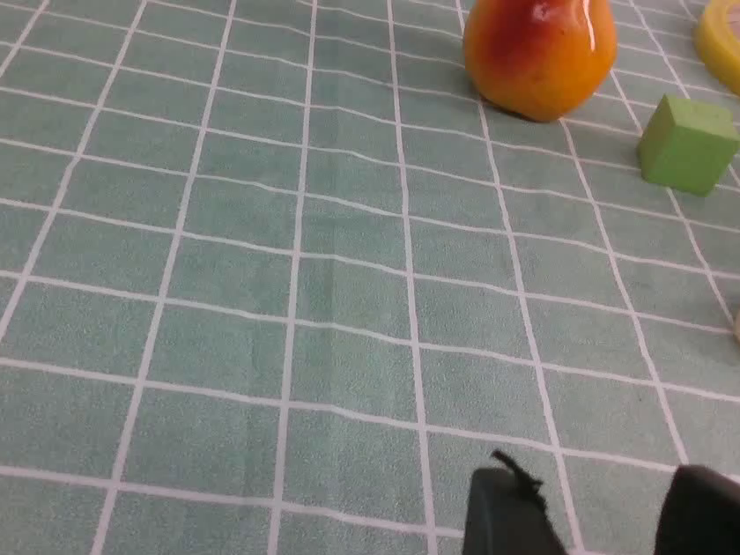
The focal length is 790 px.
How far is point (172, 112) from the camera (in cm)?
37.5
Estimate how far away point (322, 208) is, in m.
0.345
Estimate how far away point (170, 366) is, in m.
0.265
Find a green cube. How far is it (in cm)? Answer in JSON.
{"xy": [691, 137], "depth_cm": 39.3}
